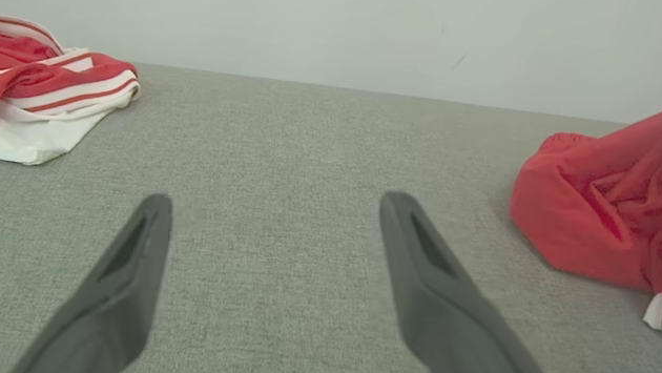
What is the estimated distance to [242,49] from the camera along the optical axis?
663 millimetres

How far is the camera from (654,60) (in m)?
0.726

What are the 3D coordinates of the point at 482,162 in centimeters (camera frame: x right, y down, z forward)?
(11.2, -1.8, 39.7)

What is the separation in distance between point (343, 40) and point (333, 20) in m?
0.029

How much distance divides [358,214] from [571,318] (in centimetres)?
12.3

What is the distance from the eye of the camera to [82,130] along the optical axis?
336 millimetres

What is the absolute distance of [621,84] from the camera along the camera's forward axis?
2.420 feet

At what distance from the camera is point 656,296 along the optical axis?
285mm

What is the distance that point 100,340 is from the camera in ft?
0.240

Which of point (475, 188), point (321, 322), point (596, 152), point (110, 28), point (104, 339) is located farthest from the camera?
point (110, 28)

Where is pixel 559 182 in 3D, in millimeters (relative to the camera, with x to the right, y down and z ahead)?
(127, -2, 301)

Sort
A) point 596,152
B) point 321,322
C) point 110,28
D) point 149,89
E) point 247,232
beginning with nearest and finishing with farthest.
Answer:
point 321,322, point 247,232, point 596,152, point 149,89, point 110,28

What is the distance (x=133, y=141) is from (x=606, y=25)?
0.630 metres

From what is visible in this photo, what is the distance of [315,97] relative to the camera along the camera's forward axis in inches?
18.44

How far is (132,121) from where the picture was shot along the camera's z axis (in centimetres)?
36.3

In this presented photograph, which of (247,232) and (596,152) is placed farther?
(596,152)

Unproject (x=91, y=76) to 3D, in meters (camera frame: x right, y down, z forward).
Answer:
(-0.176, -0.082, 0.363)

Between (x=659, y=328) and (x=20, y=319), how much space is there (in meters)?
0.315

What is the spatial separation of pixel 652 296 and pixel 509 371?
285 mm

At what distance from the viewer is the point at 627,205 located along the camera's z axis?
30.4 centimetres

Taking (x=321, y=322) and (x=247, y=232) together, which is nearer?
(x=321, y=322)

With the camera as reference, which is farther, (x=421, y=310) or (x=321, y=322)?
(x=321, y=322)
